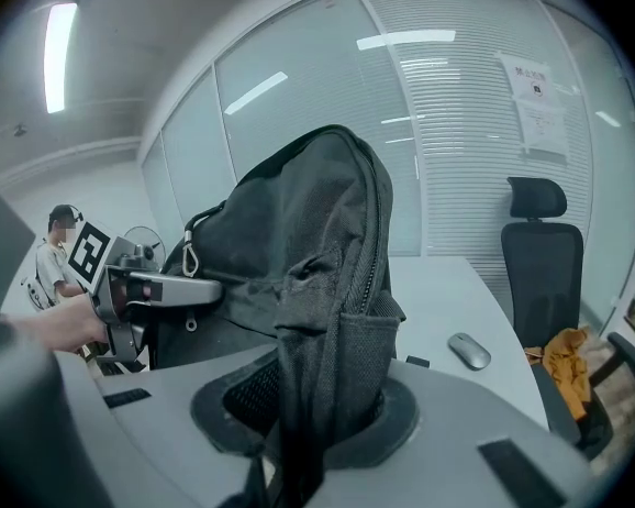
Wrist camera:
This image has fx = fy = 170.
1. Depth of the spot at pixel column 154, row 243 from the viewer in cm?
~172.2 cm
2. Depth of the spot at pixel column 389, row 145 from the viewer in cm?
~63.5 cm
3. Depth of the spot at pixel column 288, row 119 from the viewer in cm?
~74.9 cm
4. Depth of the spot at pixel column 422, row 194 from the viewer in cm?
~65.2 cm
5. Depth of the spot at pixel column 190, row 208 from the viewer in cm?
~136.7 cm
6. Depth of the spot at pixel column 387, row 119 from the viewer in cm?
~59.2 cm
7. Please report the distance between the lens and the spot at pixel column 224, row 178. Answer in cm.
~106.4 cm
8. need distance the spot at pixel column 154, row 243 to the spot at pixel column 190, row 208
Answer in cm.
~112.2 cm
